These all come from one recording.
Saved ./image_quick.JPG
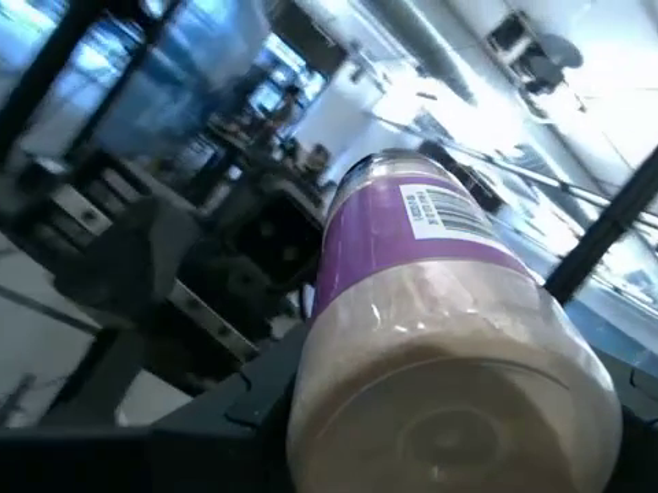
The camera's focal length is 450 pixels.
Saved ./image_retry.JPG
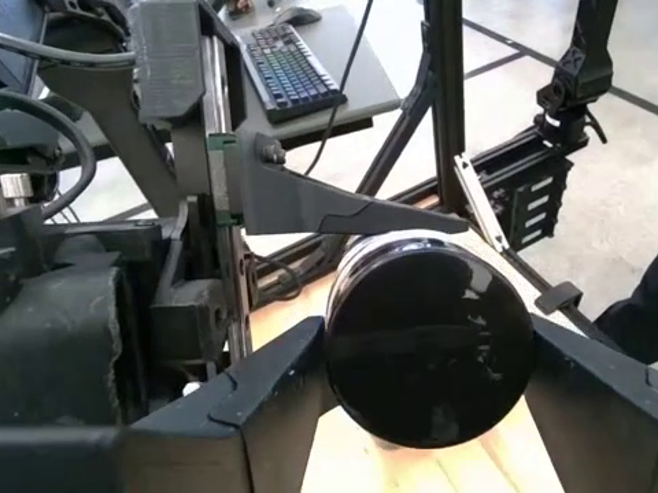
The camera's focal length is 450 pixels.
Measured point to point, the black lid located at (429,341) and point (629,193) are seven feet apart.
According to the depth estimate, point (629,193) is six feet from the camera.
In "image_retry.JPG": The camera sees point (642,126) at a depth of seven feet.
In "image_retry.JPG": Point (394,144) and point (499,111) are seven feet apart.
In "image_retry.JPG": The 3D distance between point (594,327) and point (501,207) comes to one foot.
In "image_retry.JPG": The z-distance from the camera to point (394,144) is two feet.
